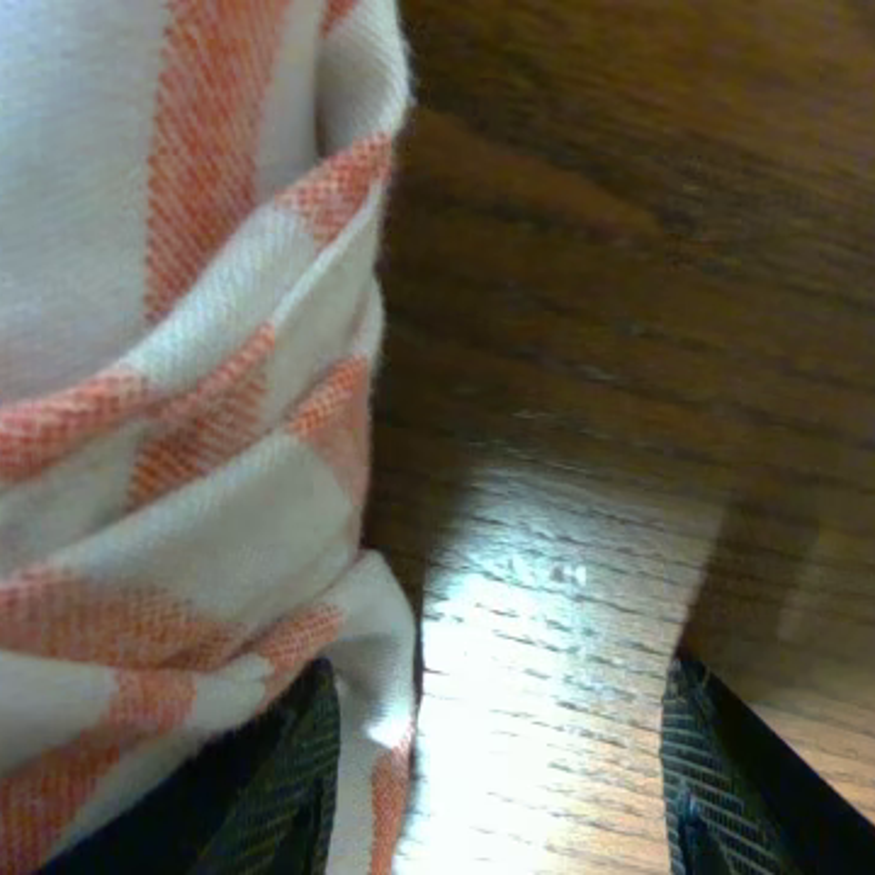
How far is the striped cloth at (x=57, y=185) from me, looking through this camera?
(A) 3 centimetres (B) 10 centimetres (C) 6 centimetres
C
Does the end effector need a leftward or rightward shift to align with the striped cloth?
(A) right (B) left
B
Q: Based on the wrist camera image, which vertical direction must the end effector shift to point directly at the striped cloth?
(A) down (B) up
B
